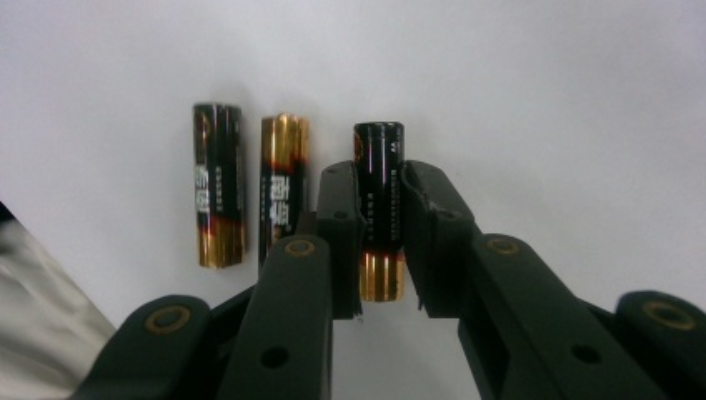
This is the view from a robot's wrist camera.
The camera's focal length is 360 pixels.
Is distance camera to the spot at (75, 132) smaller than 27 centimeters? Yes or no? Yes.
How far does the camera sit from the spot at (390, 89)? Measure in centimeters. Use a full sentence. The spot at (390, 89) lies at roughly 11.4 centimeters from the camera.
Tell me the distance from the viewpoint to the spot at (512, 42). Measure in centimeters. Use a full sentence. In camera coordinates, the spot at (512, 42) has a depth of 11.0 centimeters.
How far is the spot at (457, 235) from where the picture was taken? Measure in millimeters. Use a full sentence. The camera sees the spot at (457, 235) at a depth of 75 millimeters.
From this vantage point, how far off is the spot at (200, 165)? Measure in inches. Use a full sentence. The distance between the lens and the spot at (200, 165) is 4.3 inches.
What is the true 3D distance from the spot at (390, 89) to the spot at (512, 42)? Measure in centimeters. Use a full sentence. The estimated distance from the spot at (512, 42) to the spot at (390, 89) is 3.9 centimeters.
